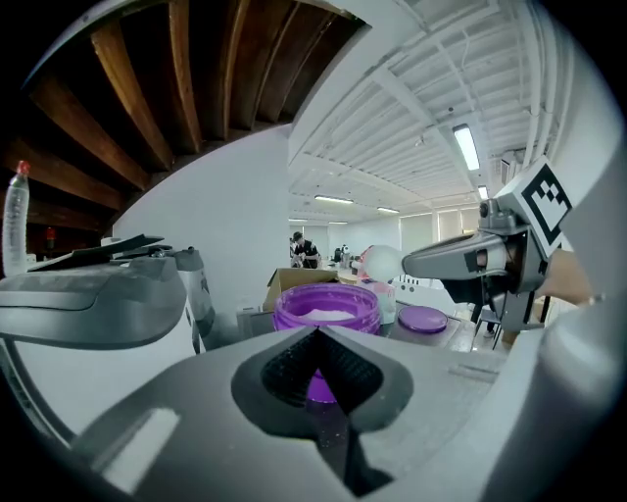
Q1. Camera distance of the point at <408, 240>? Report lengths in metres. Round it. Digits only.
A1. 5.09

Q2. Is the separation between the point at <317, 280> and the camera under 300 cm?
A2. Yep

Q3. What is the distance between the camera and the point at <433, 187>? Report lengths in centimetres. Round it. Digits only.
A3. 300

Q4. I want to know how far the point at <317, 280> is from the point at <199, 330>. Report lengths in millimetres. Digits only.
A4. 858

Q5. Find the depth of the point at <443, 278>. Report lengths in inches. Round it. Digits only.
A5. 5

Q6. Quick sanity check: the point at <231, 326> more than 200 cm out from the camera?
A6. Nope

